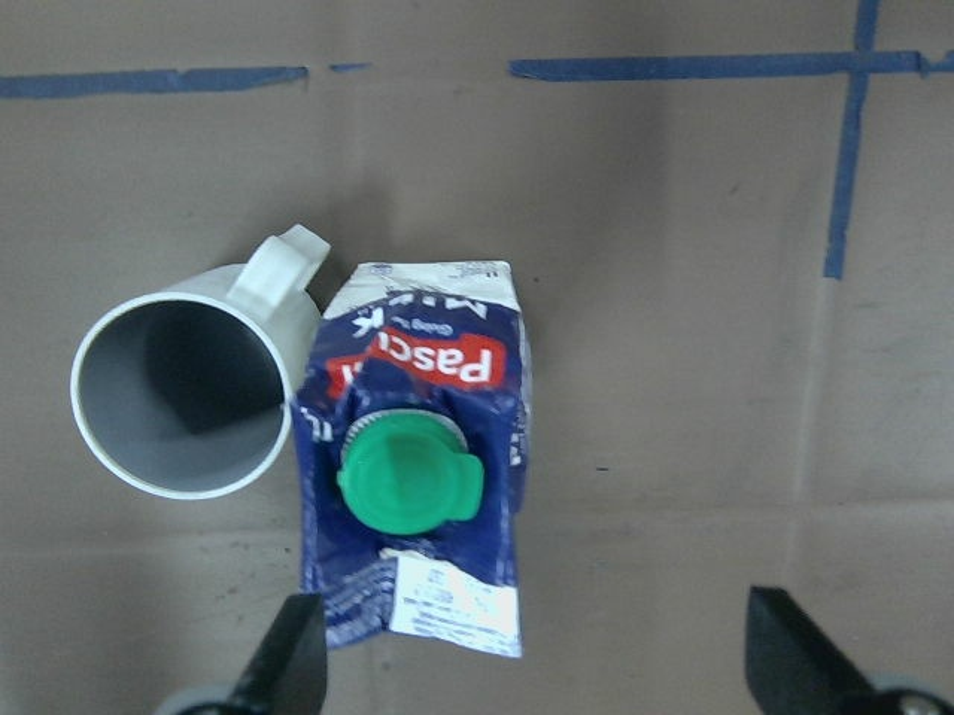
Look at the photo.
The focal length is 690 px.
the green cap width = 3.5cm
